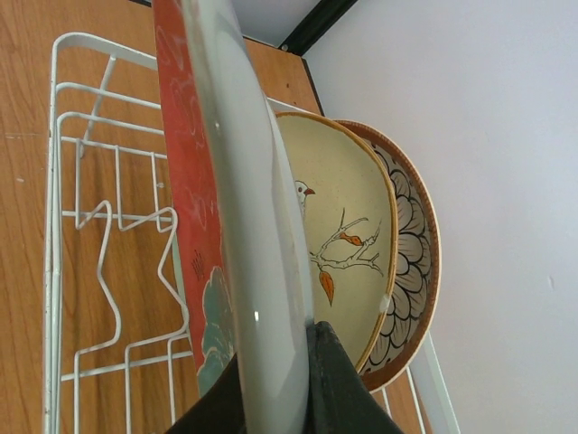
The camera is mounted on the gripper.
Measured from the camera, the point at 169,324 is 290 mm away.
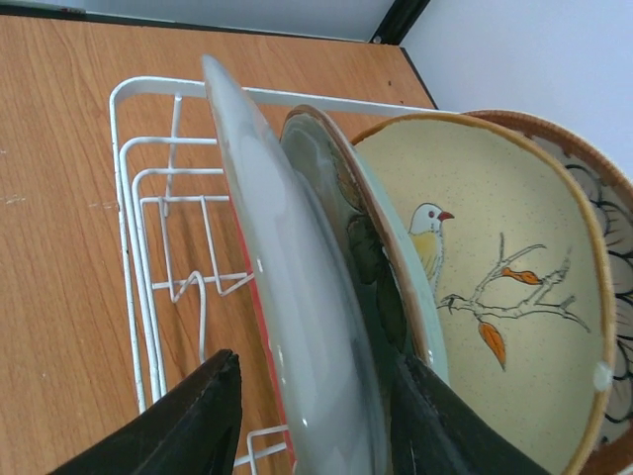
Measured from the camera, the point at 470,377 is 182 mm away.
